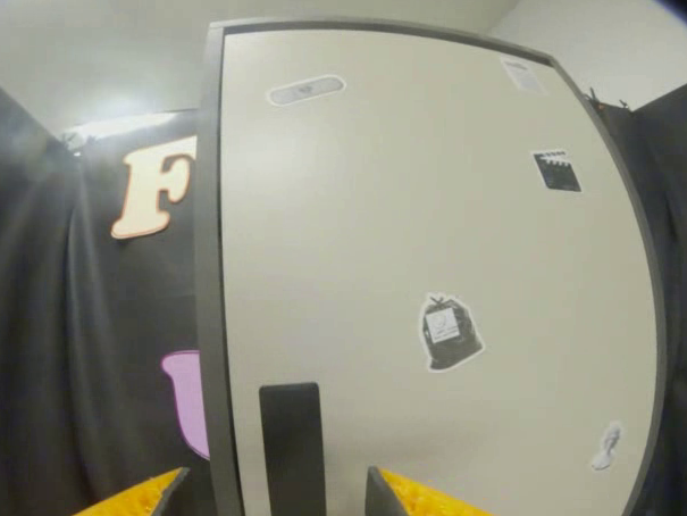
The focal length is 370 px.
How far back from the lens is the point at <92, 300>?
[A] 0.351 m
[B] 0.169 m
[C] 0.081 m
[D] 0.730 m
D
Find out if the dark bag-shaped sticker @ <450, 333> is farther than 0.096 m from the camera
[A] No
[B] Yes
B
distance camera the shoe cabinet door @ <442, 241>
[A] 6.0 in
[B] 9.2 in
B
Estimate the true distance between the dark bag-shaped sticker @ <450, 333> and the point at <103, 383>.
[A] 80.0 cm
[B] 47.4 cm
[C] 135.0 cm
A
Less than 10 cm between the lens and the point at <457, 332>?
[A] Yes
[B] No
B
